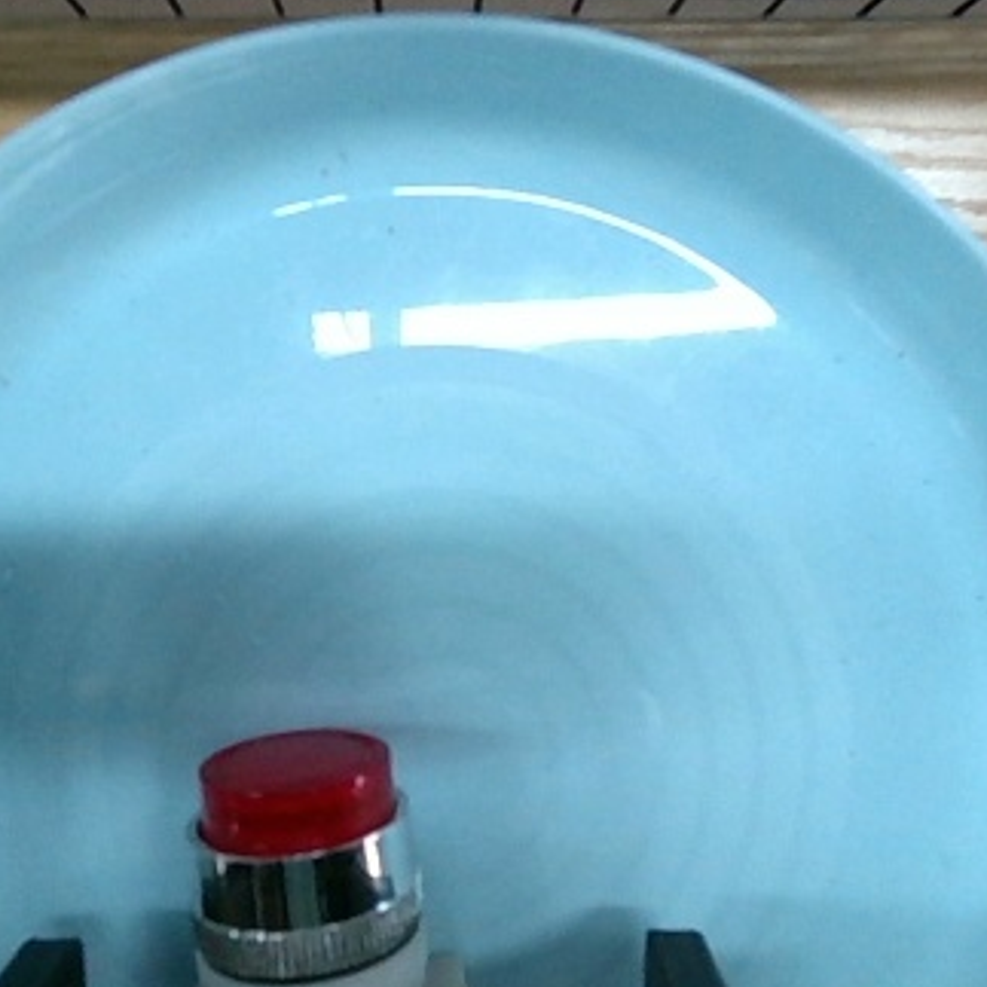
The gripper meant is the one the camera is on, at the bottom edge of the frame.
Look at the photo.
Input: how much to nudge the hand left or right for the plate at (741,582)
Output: 0.051m to the right.
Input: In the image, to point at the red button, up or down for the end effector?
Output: Move up in the image.
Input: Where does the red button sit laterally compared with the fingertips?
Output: 0.005m to the left or so.
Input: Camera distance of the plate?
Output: The depth is 0.162m.
